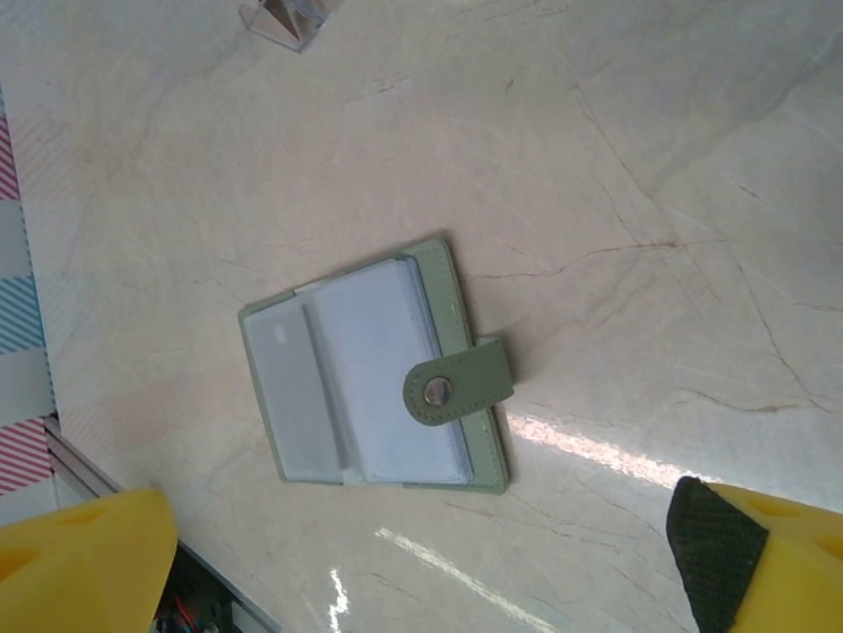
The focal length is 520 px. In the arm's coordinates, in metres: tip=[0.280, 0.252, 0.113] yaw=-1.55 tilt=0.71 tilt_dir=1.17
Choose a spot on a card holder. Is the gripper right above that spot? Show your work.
Card holder: pixel (370, 383)
Going straight down, the gripper lands at: (613, 374)
Gap right in the picture ≈ -0.108 m
Gap up in the picture ≈ -0.022 m
Picture right, in the arm's axes = (cos(yaw), sin(yaw)) = (cos(-1.55), sin(-1.55)) = (0.021, -1.000)
Picture up, in the arm's axes = (-sin(yaw), cos(yaw)) = (1.000, 0.021)
Move = gap right × picture right + gap up × picture up = -0.108 × (0.021, -1.000) + (-0.022) × (1.000, 0.021) = (-0.024, 0.108) m
Goal = tip + move = (0.280, 0.252) + (-0.024, 0.108) = (0.256, 0.360) m
Distance to move = √((-0.024)² + 0.108²) = 0.111 m
Lined up (within 0.02 m)? 0.111 ≥ 0.02, so no
